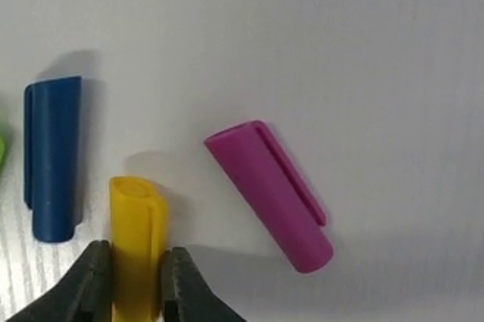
Compared with the matching blue cap at (x=53, y=100), which side is the yellow cap at (x=139, y=205) on in the image, left or right? -> right
Down or up in the picture: which way must the matching blue cap at (x=53, y=100) go to end up at the yellow cap at (x=139, y=205)? -> down
Is the 3 centimeters opening of the gripper wide enough for the matching blue cap at (x=53, y=100)? -> yes
